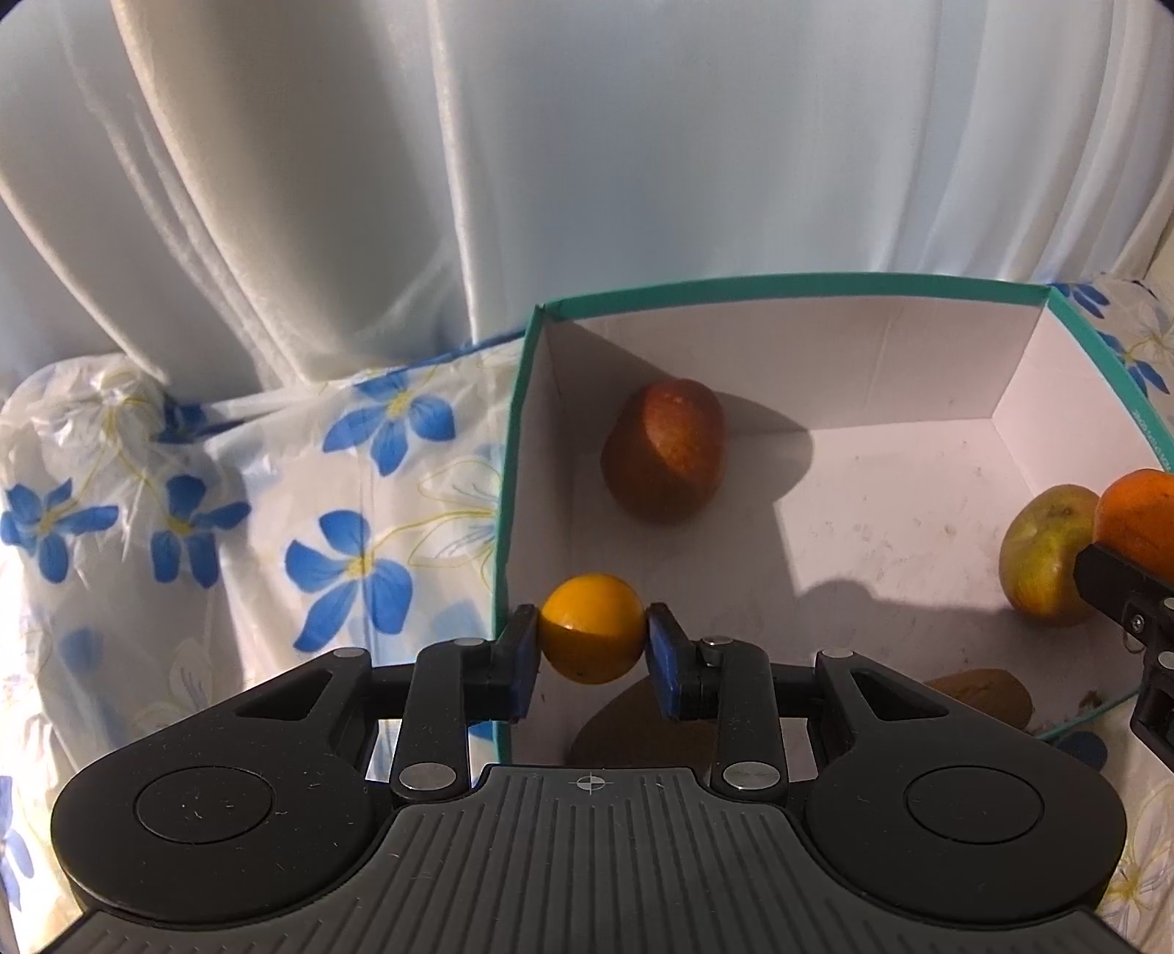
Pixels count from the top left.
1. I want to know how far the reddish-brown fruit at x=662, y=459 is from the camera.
23.2cm
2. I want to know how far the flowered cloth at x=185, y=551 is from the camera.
29.0cm
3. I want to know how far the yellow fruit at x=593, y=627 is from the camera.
12.8cm
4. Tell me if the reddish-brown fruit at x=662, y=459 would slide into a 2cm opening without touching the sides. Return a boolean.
False
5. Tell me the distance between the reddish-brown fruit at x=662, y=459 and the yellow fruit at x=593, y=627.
11.8cm
